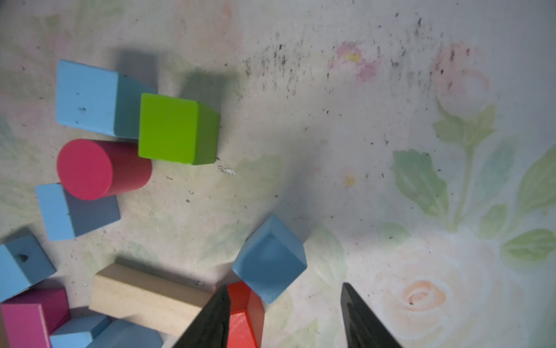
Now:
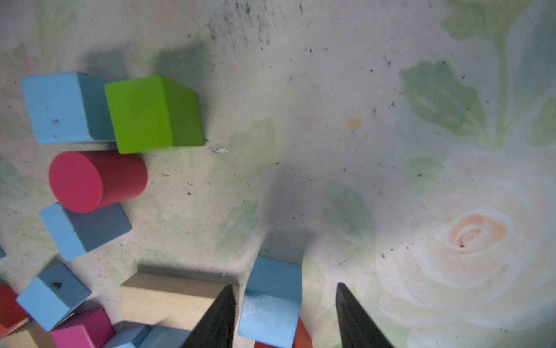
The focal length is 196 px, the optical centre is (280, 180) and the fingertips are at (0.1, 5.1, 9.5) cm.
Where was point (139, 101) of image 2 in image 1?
[172, 118]
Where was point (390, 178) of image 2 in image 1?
[367, 234]
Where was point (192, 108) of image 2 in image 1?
[214, 131]
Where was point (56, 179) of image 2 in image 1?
[65, 162]
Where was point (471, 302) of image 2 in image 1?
out of view
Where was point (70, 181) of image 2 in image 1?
[79, 167]
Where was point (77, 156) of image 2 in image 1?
[94, 146]
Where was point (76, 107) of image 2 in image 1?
[107, 103]
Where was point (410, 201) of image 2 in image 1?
[379, 257]
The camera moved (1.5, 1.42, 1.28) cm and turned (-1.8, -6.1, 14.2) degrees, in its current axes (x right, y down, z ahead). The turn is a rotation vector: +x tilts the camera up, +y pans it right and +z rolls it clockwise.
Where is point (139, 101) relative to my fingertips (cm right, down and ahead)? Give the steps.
In image 1: (172, 118)
Lens distortion: small
With the camera's turn undone = (172, 118) rotated by (1.8, 6.1, -14.2) degrees = (185, 139)
Shift in x = 185 - 139 = 46 px
Pixels from centre = 185 - 280 = -95 px
Depth = (focal length × move right - pixels from centre × move ahead) / shift = (196 × 1.5 - (-95) × 1.28) / 46 = (294 - (-121.6)) / 46 = 415.6 / 46 = 9.0 cm
Right of the camera ≈ -6.5 cm
Down from the camera ≈ -3.4 cm
From the fingertips = (right, down, depth) - fingertips = (-6.5, -3.4, 9.0) - (0.1, 5.1, 9.5) = (-6.6, -8.5, -0.5) cm
Would the fingertips close on that exact spot? no
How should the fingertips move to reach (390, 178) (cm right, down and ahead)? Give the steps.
In image 1: (367, 234)
Lens distortion: small, but non-square pixels can throw off triangulation
Depth ≈ 11.5 cm
Right of the camera = (x - centre x) × depth / focal length = (390 - 280) × 11.5 / 196 = 6.5 cm
Down from the camera = (y - centre y) × depth / focal length = (178 - 180) × 11.5 / 196 = -0.1 cm
From the fingertips = (right, down, depth) - fingertips = (6.5, -0.1, 11.5) - (0.1, 5.1, 9.5) = (6.4, -5.2, 2.0) cm
Would the fingertips close on that exact spot? no
